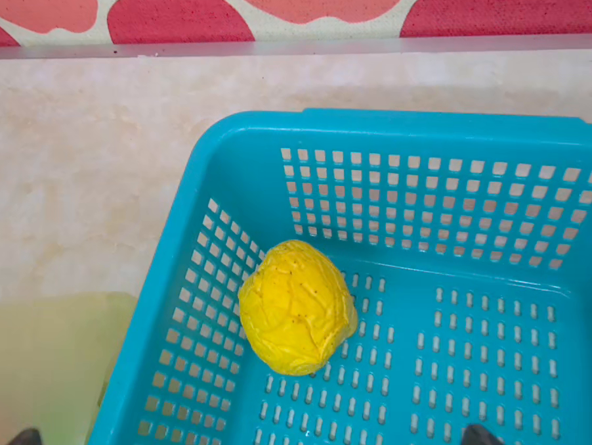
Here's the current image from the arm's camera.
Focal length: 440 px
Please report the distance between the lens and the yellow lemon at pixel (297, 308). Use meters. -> Around 0.244 meters
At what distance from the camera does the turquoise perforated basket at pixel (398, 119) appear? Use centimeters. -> Around 23.9 centimeters
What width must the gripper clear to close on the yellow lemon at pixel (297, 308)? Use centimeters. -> Around 6.1 centimeters
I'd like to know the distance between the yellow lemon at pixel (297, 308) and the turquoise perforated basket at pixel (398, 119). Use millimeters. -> Around 111 millimeters
